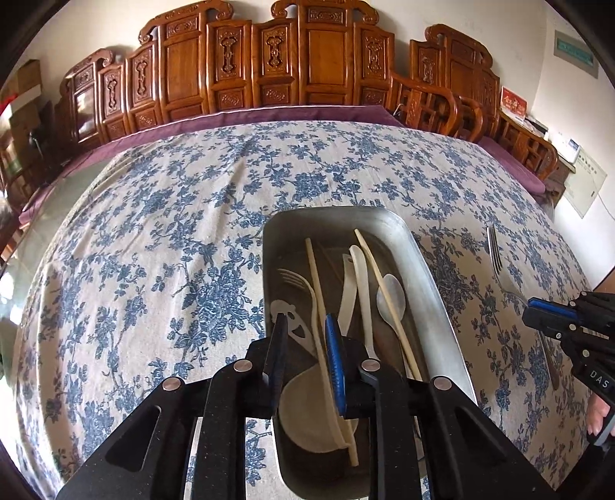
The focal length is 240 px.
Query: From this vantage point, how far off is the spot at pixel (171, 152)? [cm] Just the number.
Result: 39.7
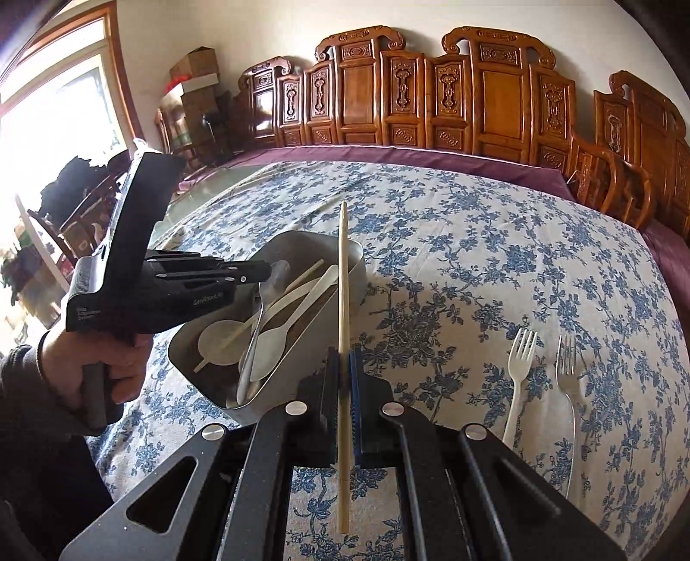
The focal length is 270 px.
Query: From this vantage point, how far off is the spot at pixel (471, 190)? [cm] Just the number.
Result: 45.3
